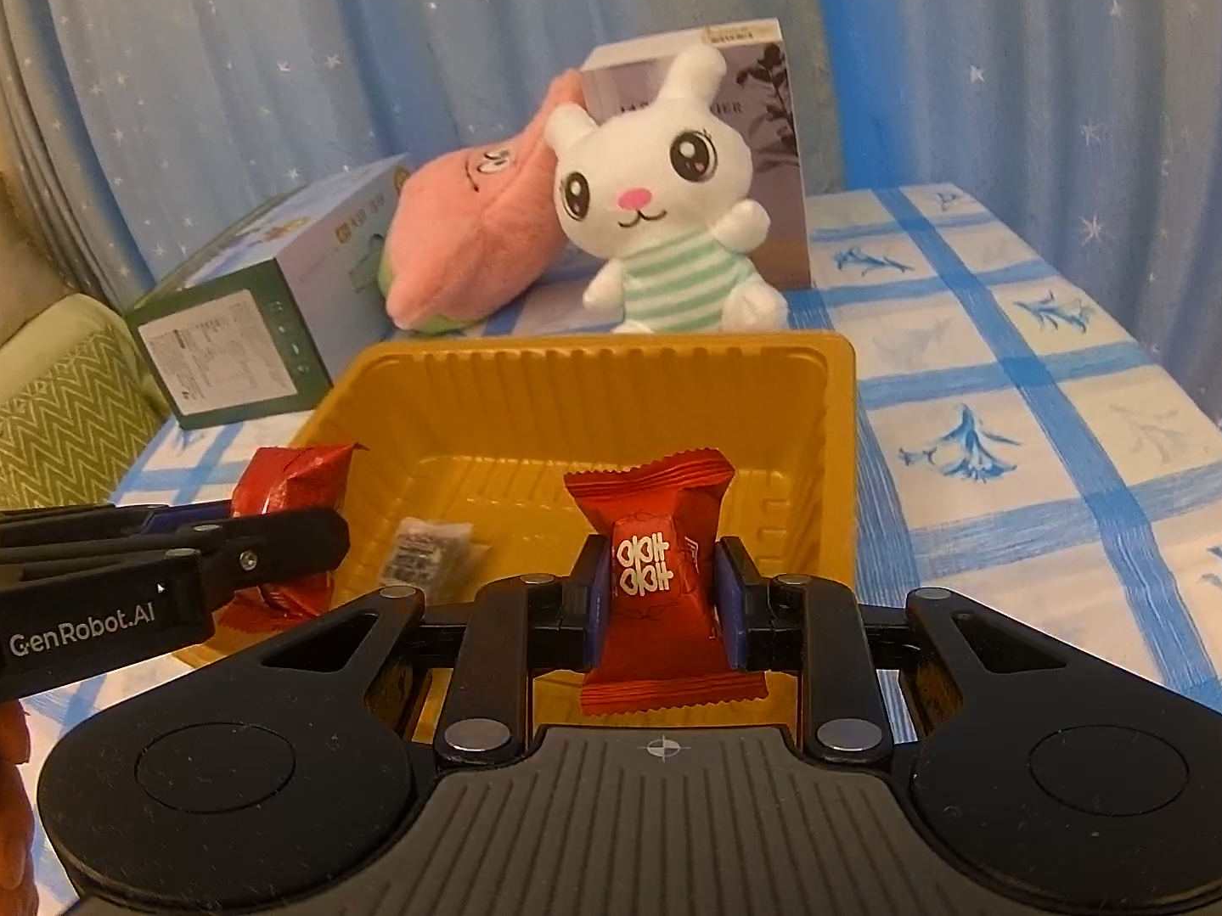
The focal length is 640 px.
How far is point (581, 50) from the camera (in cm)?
61.8
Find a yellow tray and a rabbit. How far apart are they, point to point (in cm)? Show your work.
Yellow tray: pixel (578, 390), depth ≈ 31.4 cm
Rabbit: pixel (664, 220), depth ≈ 34.4 cm
Difference in the image plane ≈ 10.4 cm
Depth difference = 34.4 - 31.4 = 3.0 cm
Distance = sqrt(difference in the image plane^2 + depth difference^2) = sqrt(10.4^2 + 3.0^2) = 10.8 cm
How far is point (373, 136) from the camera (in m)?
0.69
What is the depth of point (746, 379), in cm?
28.7
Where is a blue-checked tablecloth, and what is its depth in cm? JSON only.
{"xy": [1045, 407], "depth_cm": 30.4}
